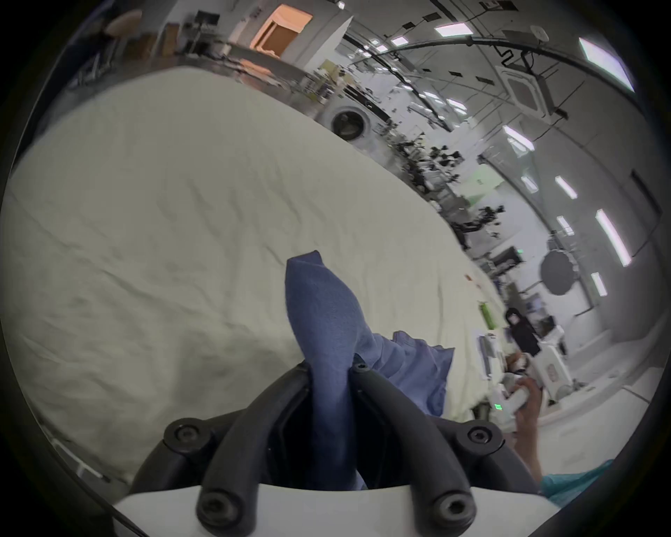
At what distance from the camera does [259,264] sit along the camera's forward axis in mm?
250

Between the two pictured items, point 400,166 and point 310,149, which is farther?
point 400,166

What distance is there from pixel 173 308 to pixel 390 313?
1.158 feet

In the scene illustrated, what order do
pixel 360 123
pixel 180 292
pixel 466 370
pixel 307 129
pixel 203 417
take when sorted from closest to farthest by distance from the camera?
pixel 203 417 → pixel 180 292 → pixel 466 370 → pixel 307 129 → pixel 360 123

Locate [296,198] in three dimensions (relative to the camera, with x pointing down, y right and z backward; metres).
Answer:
(-0.138, -0.077, -0.365)

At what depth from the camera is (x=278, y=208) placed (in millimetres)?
318

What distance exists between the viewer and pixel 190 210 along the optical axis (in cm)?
20.9

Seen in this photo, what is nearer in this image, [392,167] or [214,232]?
[214,232]

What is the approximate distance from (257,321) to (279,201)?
21.5cm

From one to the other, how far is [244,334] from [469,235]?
5.16 meters

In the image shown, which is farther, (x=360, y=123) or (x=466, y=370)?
(x=360, y=123)

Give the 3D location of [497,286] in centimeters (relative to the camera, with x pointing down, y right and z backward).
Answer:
(29.5, 279.3, -267.0)

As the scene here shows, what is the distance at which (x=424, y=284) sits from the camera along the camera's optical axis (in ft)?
1.74

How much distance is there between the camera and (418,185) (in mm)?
4527

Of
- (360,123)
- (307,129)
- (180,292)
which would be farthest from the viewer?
(360,123)

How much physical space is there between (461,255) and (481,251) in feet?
13.89

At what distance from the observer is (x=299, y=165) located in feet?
1.43

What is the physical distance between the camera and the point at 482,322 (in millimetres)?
769

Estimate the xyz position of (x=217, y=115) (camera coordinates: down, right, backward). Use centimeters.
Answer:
(-38.6, -29.6, -33.8)

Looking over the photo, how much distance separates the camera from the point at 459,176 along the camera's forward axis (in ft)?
19.46

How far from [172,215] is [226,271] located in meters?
0.11

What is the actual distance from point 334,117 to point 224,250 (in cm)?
202.5

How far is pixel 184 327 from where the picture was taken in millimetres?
153
